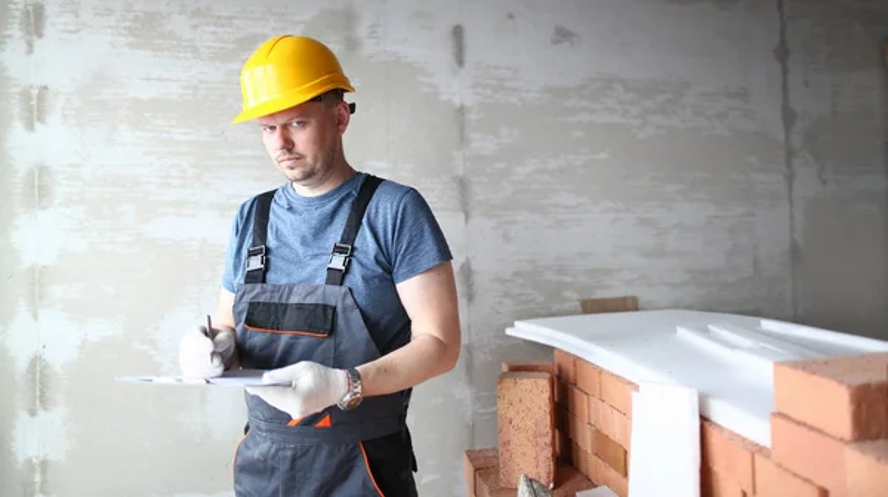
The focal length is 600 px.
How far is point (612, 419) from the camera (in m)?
1.84
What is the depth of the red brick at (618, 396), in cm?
179.1
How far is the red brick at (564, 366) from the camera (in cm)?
219.5
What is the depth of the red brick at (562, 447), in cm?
222.1
